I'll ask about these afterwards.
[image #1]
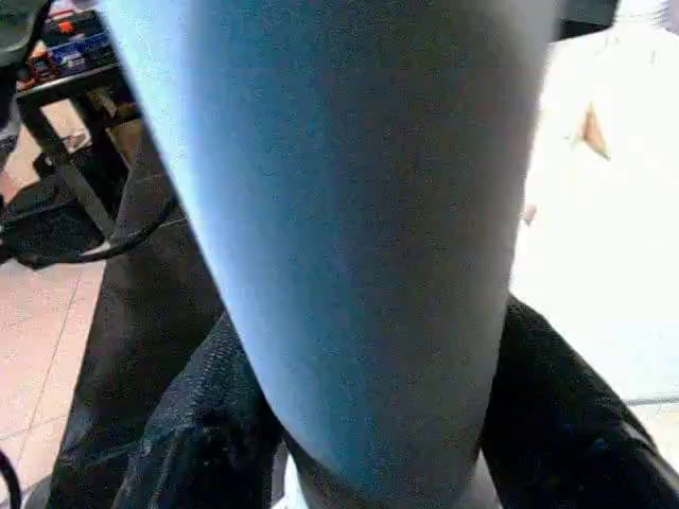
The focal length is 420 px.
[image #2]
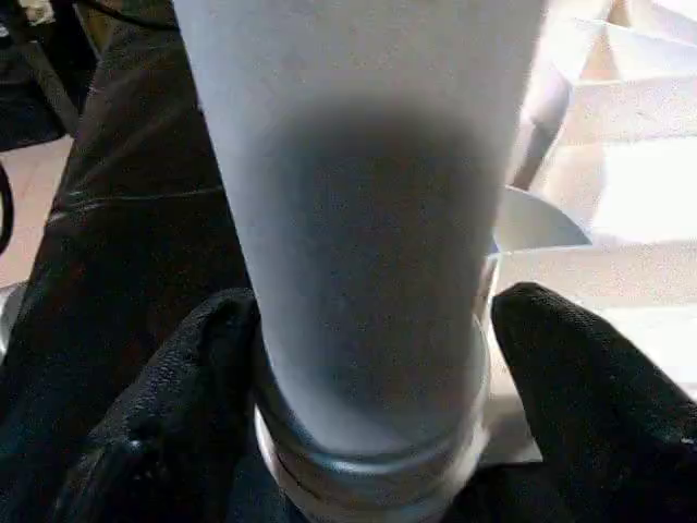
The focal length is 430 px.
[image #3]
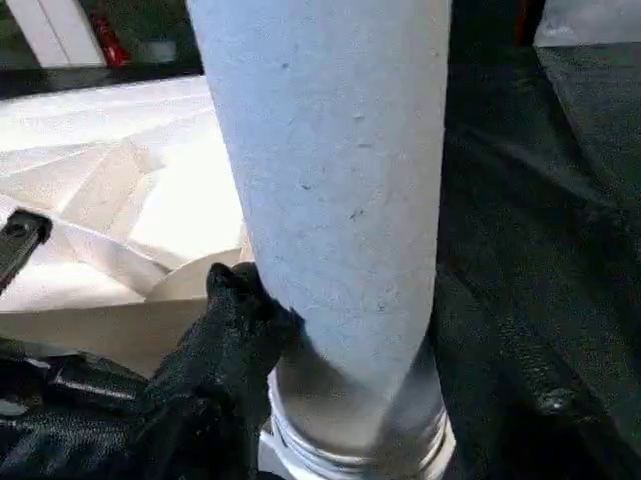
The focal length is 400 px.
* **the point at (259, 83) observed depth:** 2.4 inches
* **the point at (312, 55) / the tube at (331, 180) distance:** 0.8 inches
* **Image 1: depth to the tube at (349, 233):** 1.7 inches
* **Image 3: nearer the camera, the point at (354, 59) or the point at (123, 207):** The point at (354, 59)
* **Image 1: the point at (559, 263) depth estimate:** 11.9 inches
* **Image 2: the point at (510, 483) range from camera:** 6.3 inches
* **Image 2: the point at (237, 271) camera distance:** 9.7 inches
